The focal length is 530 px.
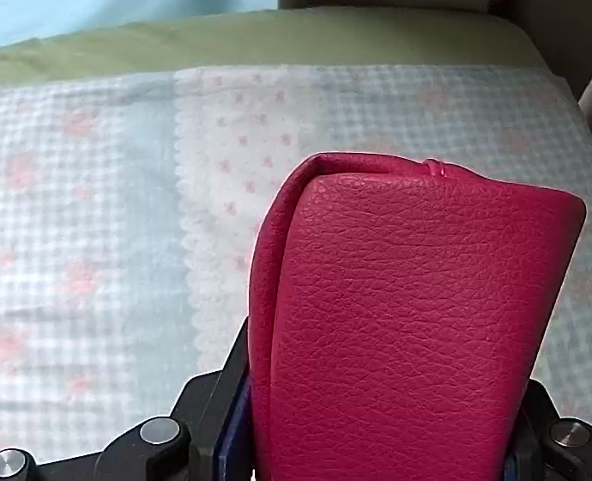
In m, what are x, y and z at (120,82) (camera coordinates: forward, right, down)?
(0.648, -0.236, -0.202)

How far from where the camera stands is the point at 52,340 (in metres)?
0.49

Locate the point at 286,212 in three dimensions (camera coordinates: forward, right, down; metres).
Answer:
(0.098, -0.002, -0.005)

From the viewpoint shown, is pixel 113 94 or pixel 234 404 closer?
pixel 234 404

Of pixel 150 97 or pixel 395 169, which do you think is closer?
pixel 395 169

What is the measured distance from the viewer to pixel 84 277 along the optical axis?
1.724 feet

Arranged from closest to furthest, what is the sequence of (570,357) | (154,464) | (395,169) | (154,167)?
(154,464) < (395,169) < (570,357) < (154,167)

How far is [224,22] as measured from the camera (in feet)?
2.38

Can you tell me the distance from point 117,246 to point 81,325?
3.72 inches

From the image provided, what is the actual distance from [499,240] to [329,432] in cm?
4.4

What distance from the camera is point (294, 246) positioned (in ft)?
0.31

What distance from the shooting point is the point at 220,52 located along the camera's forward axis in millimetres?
695

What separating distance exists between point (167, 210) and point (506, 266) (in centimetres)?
51.6

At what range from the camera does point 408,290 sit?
0.09m

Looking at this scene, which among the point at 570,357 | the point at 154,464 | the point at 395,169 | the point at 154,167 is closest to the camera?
the point at 154,464

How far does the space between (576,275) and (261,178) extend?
0.38 metres

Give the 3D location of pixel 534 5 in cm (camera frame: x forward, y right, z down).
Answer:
(71.9, 37.5, -37.5)

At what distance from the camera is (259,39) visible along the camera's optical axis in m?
0.71

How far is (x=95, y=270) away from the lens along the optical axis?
530mm

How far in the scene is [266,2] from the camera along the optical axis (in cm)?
92.8

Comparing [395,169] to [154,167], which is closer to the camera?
[395,169]

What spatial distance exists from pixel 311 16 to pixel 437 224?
737 millimetres

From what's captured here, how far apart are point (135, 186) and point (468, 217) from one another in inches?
21.22
